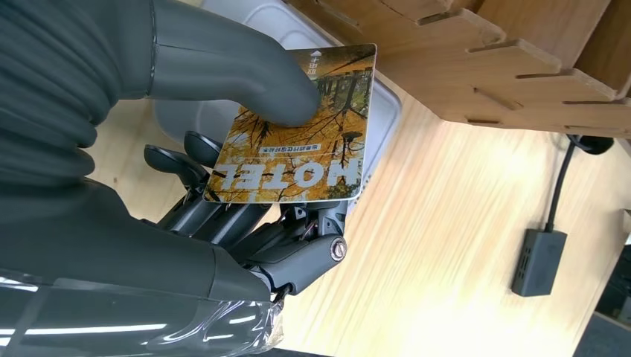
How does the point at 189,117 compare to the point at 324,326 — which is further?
the point at 324,326

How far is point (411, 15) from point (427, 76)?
64mm

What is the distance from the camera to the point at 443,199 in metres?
0.311

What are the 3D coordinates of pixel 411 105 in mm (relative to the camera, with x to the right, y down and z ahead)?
(80, -64, 263)

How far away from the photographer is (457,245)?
33.7cm

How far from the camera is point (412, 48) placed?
0.180 m

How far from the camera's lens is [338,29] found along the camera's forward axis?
0.664 feet

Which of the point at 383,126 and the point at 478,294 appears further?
the point at 478,294

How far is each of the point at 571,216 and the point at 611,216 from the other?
15.0 cm

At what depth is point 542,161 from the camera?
15.69 inches

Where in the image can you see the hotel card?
(298, 130)

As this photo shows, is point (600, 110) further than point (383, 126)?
No

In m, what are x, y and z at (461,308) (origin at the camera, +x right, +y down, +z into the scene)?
(0.169, 0.144, 0.365)

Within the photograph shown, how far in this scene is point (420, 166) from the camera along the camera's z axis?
0.937 feet

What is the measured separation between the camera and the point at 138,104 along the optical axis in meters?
0.171

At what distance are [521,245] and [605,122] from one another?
0.302 m

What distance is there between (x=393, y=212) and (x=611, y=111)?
0.160m

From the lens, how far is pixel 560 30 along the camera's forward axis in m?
0.153
